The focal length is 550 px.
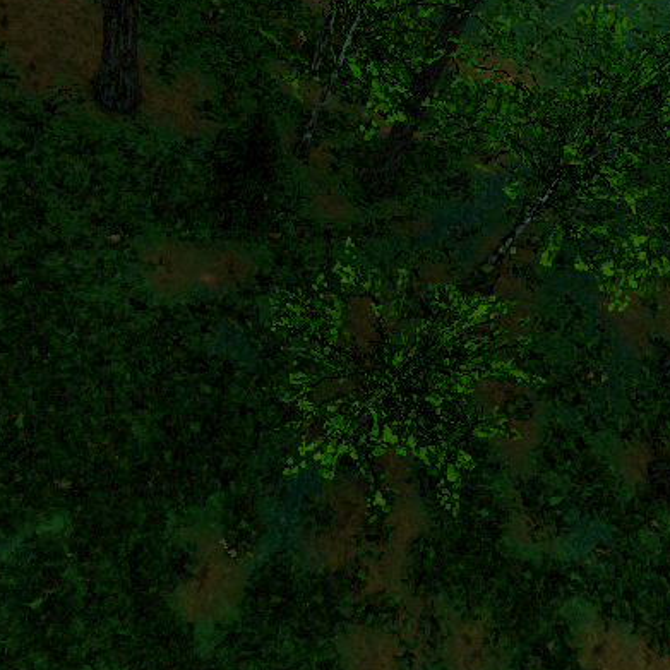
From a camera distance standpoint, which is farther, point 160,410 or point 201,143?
point 201,143

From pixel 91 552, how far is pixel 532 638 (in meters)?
8.71

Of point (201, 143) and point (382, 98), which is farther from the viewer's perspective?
point (201, 143)

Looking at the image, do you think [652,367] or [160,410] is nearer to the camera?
[160,410]

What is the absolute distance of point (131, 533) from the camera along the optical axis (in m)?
10.2

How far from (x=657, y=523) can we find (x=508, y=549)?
388 centimetres

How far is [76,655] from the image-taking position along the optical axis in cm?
904

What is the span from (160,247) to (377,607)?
29.9 feet

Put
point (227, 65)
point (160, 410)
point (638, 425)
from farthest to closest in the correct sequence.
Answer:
point (227, 65) > point (638, 425) > point (160, 410)

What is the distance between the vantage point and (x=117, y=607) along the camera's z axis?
31.4 feet

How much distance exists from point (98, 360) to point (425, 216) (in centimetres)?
1020

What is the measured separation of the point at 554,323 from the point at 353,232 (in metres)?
6.28

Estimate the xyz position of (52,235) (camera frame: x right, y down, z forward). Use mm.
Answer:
(-6118, -2173, 12314)

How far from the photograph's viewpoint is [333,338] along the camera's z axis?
935cm

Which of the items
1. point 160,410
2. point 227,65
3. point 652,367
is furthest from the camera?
point 227,65

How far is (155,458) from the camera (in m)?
10.8

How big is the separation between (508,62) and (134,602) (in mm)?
22927

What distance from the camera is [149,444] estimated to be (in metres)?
11.0

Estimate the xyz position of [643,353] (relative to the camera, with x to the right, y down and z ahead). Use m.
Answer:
(8.67, 0.52, 14.90)

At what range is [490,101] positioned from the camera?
11.8 m

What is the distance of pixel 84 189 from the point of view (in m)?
13.0

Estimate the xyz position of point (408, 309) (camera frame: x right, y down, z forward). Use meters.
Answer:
(1.97, -0.68, 14.25)

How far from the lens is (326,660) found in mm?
10023
